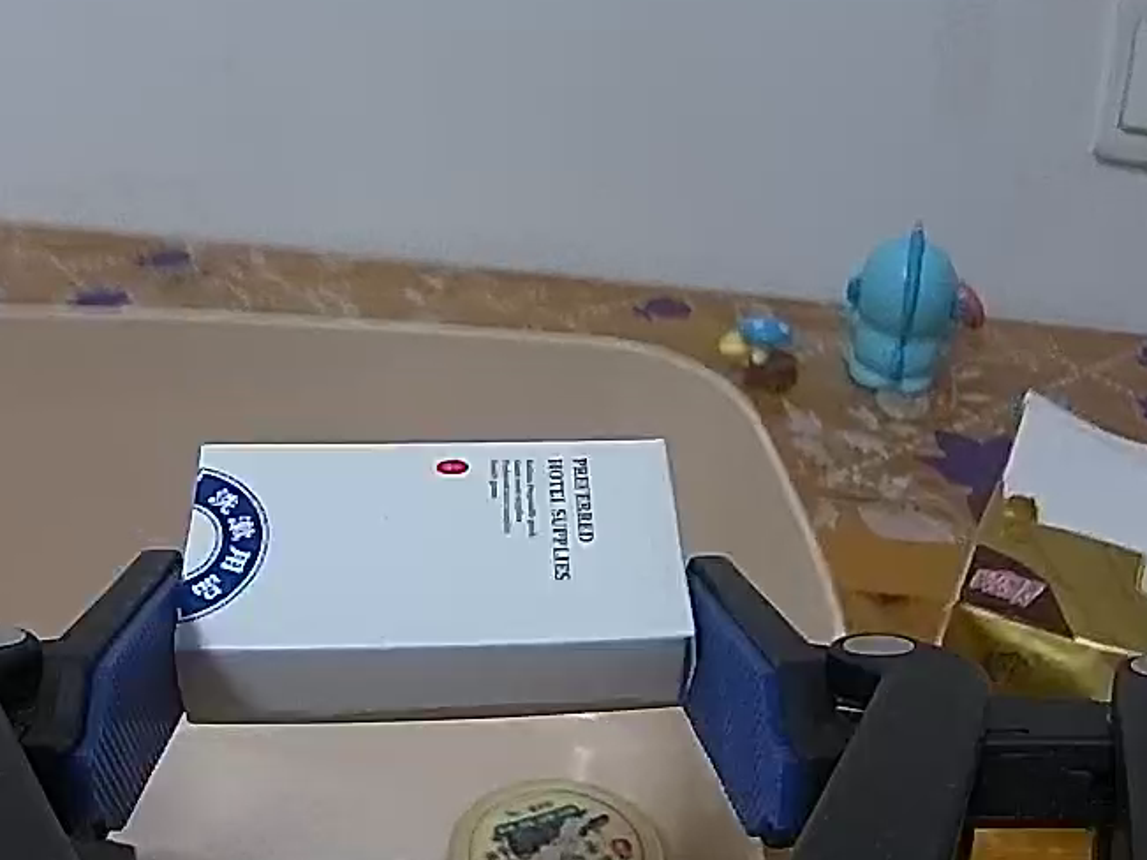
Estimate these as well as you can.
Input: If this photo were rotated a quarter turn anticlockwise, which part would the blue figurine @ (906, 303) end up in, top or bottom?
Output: Top
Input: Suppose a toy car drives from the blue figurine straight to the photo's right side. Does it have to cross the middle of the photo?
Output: No
